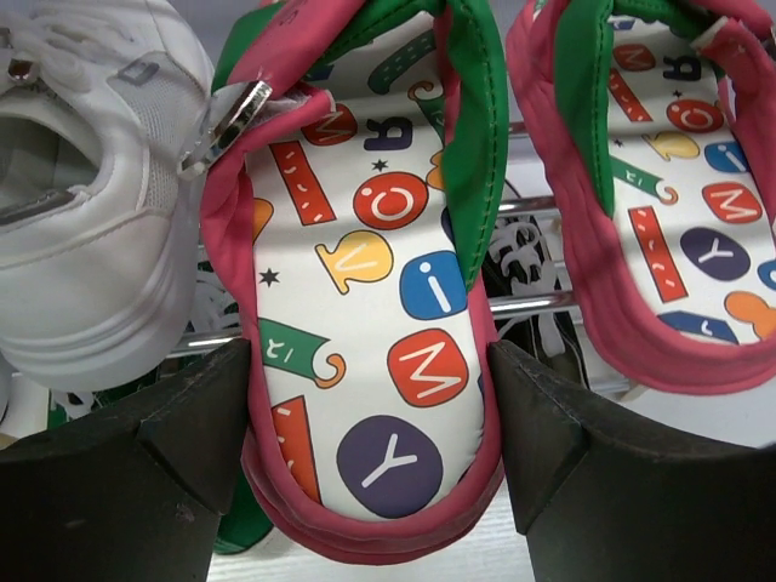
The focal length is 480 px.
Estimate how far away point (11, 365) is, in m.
0.181
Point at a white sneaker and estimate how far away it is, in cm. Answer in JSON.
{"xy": [98, 227], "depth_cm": 15.3}
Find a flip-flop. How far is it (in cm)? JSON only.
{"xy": [332, 223], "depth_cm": 14.8}
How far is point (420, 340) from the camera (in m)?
0.136
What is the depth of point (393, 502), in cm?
12.8
